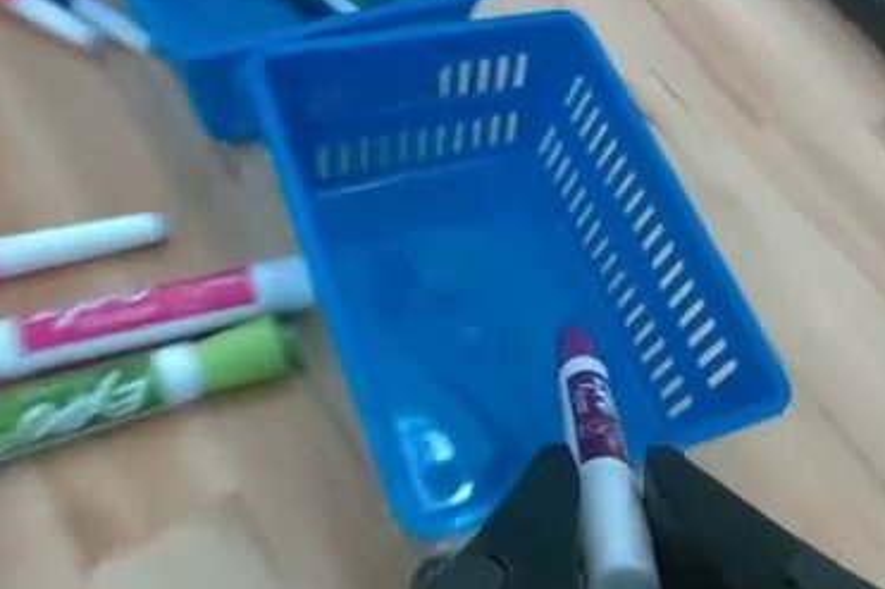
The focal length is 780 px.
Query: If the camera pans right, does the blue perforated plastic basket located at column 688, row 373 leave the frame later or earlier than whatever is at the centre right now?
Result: later
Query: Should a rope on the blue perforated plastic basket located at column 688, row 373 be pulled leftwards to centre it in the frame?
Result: yes
